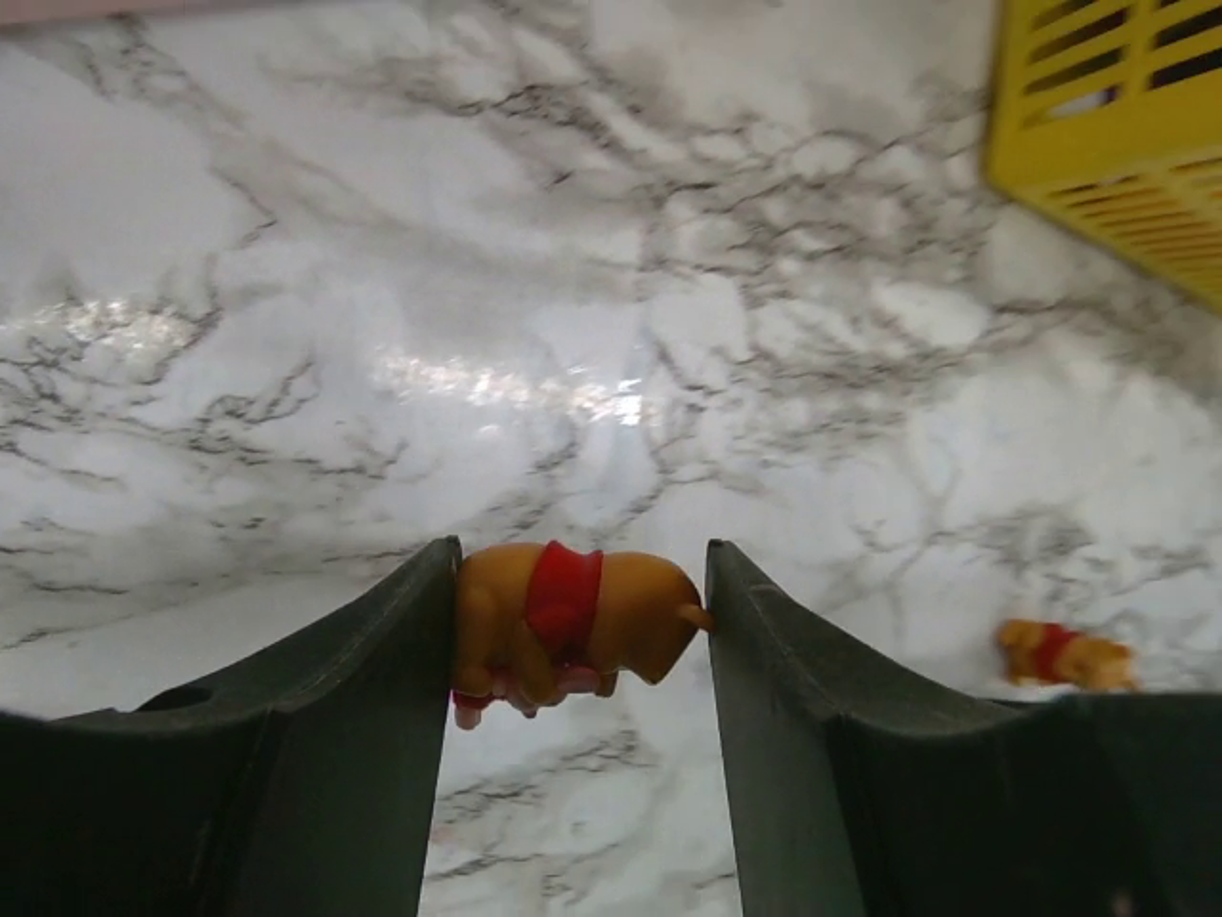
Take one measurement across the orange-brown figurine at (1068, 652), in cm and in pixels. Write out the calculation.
Real span ≈ 2.3 cm
Opposite edges: (1066, 682), (1071, 631)
Apparent span = sqrt((1071 - 1066)^2 + (682 - 631)^2) = 51 px
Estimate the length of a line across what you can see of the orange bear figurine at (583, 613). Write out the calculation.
Real span ≈ 4.5 cm
Opposite edges: (457, 642), (695, 588)
Apparent span = sqrt((695 - 457)^2 + (642 - 588)^2) = 244 px
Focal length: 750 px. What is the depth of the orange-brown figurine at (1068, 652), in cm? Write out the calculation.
Depth = focal length * real span / apparent span = 750 * 2.3 / 51 = 33.8 cm
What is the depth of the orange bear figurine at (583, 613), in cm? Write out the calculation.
Depth = focal length * real span / apparent span = 750 * 4.5 / 244 = 13.8 cm
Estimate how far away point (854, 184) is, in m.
0.287
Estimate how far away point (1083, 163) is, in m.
0.284
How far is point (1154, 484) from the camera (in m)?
0.418
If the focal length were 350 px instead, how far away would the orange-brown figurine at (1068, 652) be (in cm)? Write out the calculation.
Depth = focal length * real span / apparent span = 350 * 2.3 / 51 = 15.8 cm
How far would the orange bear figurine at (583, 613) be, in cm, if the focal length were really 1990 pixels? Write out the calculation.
Depth = focal length * real span / apparent span = 1990 * 4.5 / 244 = 36.7 cm
